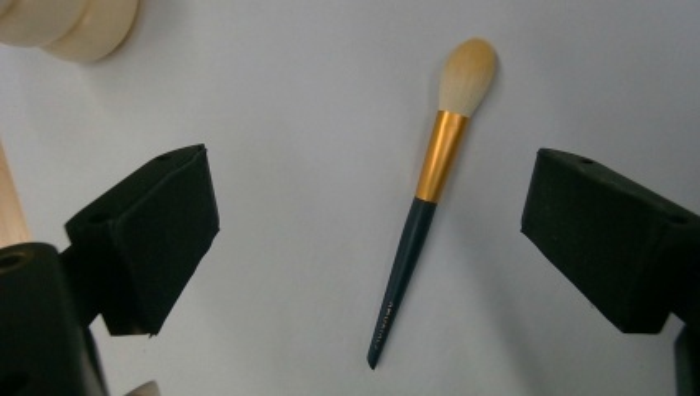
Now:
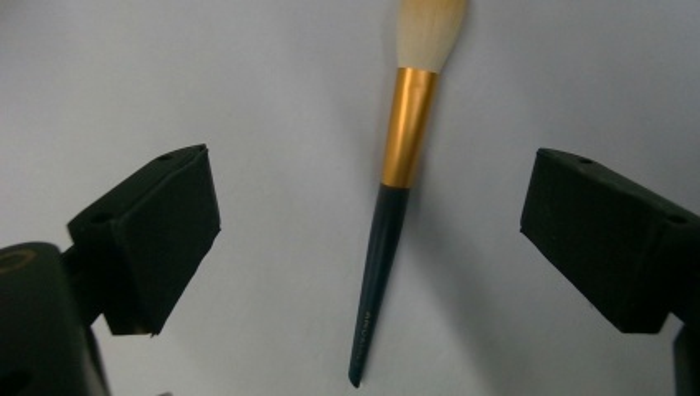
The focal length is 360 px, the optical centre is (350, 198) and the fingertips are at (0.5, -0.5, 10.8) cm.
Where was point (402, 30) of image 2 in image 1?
[443, 83]
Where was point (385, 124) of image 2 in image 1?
[423, 152]
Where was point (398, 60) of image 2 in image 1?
[439, 105]
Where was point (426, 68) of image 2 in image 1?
[460, 113]
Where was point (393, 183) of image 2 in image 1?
[425, 197]
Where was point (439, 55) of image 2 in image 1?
[471, 104]
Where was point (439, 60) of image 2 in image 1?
[471, 108]
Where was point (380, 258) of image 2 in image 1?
[406, 257]
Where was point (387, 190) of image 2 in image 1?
[418, 203]
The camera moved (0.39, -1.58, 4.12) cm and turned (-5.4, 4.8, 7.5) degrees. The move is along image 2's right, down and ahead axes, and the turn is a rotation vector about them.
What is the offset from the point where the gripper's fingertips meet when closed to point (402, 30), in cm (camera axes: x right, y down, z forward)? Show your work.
Match in image 1: (443, 83)
Lens distortion: small
With the camera's turn undone = (443, 83) rotated by (5.4, -4.8, -7.5) degrees = (396, 37)
Shift in y = 37 - 30 = 7 px, too small to triangulate
Estimated depth: about 13.4 cm
Right of the camera = (x - centre x) * depth / focal length = (402 - 350) * 13.4 / 360 = 1.9 cm
Down from the camera = (y - centre y) * depth / focal length = (30 - 198) * 13.4 / 360 = -6.3 cm
Offset = (right, down, depth) - fingertips = (1.9, -6.3, 13.4) - (0.5, -0.5, 10.8) = (1.4, -5.8, 2.6) cm
Between the fingers? no
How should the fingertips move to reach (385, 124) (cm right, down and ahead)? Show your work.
Match in image 1: (423, 152)
Lens distortion: small
With the camera's turn undone = (423, 152) rotated by (5.4, -4.8, -7.5) degrees = (384, 111)
Shift in y = 111 - 124 = -13 px
Pixels from centre = 111 - 198 = -87 px
Depth = (focal length * move down - pixels from centre * move ahead) / shift = (360 * (-1.58) - (-87) * 4.12) / (-13) = (-568.8 - (-358.44)) / (-13) = -210.36 / (-13) = 16.2 cm
Right of the camera = (x - centre x) * depth / focal length = (385 - 350) * 16.2 / 360 = 1.6 cm
Down from the camera = (y - centre y) * depth / focal length = (124 - 198) * 16.2 / 360 = -3.3 cm
Offset = (right, down, depth) - fingertips = (1.6, -3.3, 16.2) - (0.5, -0.5, 10.8) = (1.1, -2.8, 5.4) cm
Between the fingers? no
